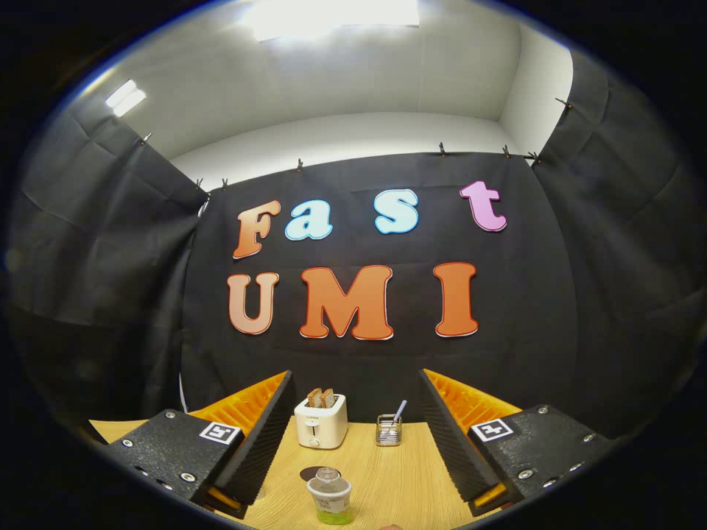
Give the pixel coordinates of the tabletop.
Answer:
[395, 478]

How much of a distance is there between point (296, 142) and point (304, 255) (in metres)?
1.46

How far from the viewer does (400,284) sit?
0.79 m

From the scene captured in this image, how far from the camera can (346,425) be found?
22.80 inches

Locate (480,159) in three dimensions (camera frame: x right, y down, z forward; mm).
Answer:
(603, -589, 936)

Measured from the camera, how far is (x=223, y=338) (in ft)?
2.83

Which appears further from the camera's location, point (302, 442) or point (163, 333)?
point (163, 333)

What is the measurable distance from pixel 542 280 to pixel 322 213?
923mm

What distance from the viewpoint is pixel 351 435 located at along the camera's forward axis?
0.54 meters

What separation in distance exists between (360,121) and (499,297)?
6.466 feet

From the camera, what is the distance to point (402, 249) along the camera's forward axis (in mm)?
835

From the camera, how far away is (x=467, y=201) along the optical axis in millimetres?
859

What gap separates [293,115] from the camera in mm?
1820

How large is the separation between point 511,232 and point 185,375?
1590 millimetres

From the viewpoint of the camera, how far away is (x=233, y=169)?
1738mm

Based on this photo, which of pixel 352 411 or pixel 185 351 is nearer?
pixel 352 411

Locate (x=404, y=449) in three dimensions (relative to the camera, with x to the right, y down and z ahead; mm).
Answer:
(131, 543, 431)

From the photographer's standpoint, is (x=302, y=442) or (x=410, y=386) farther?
(x=410, y=386)
